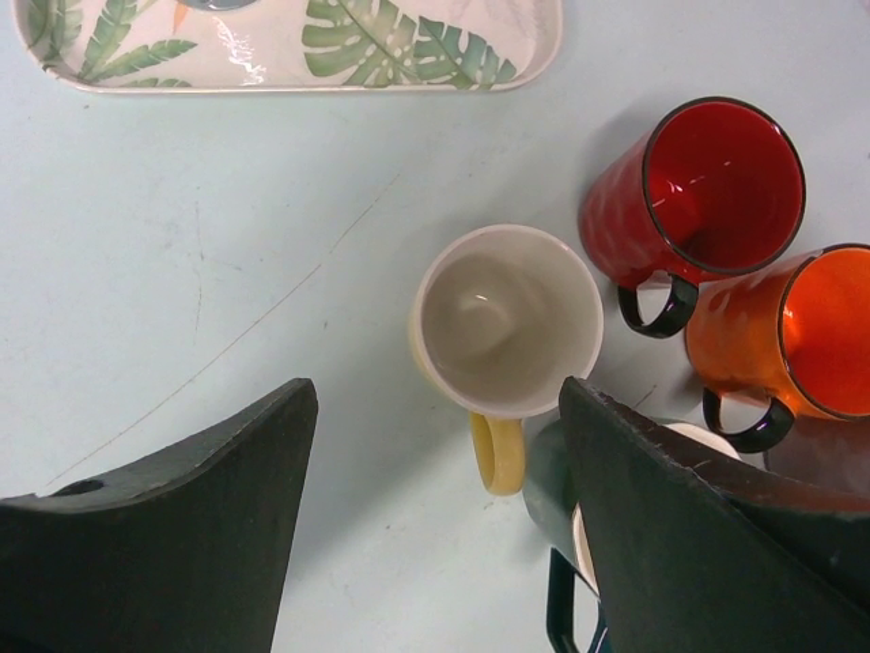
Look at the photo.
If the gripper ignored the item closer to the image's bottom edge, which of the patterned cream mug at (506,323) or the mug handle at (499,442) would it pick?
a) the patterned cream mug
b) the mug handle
a

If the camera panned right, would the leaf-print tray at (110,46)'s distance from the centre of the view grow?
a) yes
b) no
a

